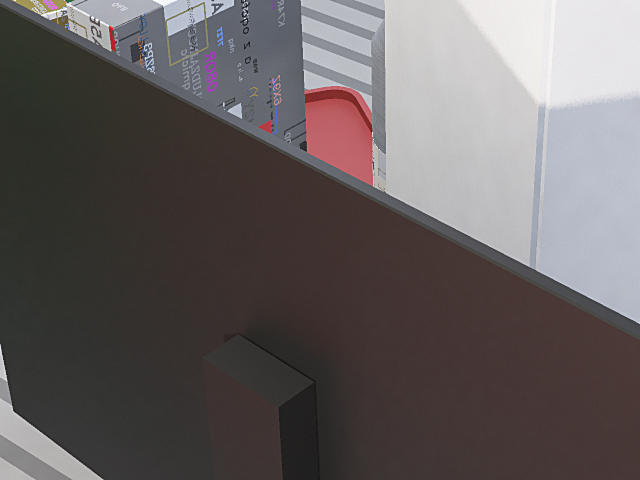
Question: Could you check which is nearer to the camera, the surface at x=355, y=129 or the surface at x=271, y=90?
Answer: The closer one is the surface at x=271, y=90.

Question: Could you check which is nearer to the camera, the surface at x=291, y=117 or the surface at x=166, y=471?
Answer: The closer one is the surface at x=166, y=471.

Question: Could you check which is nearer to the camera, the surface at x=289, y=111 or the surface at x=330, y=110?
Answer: The closer one is the surface at x=289, y=111.

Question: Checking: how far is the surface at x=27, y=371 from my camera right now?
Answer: Looks like 1.04 metres.

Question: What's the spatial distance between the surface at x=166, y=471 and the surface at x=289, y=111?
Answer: Straight line: 0.38 metres.

